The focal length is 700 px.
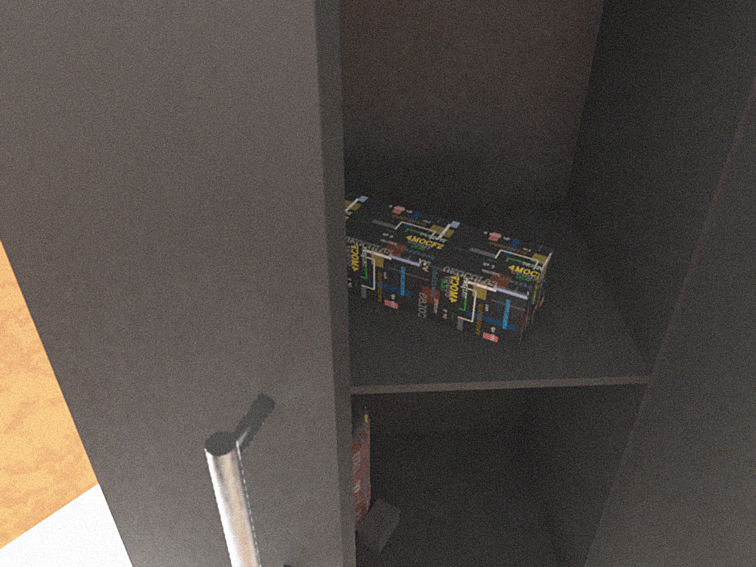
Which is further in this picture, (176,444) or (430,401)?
(430,401)

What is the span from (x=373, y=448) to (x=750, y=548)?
360mm

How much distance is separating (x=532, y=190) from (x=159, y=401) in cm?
29.4

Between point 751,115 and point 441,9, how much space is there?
194 mm

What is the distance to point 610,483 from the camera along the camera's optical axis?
16.47 inches

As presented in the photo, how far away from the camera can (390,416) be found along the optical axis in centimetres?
61.8

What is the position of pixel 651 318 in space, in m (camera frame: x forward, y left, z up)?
(0.354, -0.138, -0.018)

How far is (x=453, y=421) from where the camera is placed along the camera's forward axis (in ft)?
2.060

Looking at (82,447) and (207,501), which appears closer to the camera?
(207,501)

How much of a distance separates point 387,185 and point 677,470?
247 millimetres

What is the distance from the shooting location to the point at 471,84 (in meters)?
0.432

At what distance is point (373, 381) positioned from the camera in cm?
35.4

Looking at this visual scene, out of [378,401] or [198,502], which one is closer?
[198,502]

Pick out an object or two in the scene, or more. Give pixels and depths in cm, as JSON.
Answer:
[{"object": "box", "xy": [444, 269], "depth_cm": 36.5}]

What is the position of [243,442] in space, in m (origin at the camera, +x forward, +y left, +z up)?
(0.249, 0.048, -0.056)

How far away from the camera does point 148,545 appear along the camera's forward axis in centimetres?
39.0

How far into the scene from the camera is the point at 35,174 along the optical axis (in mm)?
240

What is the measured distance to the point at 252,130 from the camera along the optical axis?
0.194 metres
